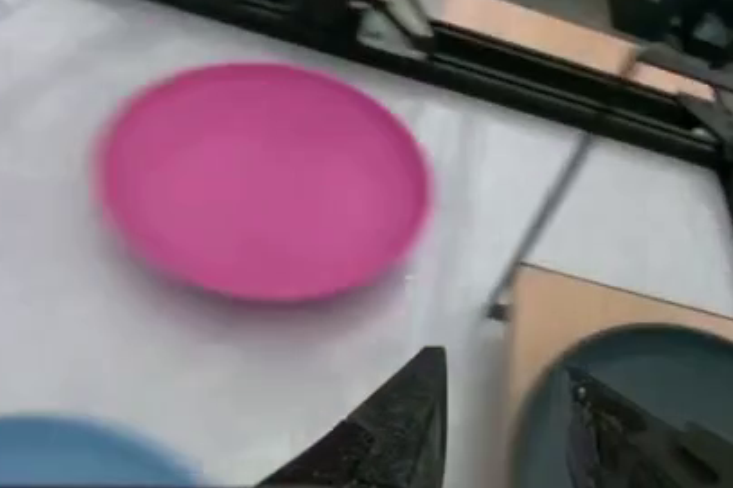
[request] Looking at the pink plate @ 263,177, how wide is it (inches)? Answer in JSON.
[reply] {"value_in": 7.2}
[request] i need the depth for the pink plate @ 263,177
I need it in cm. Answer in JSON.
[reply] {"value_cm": 35.3}
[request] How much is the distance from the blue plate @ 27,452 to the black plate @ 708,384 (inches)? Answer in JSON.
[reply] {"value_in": 11.3}
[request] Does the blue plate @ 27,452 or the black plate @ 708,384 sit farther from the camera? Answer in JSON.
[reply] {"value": "black plate"}
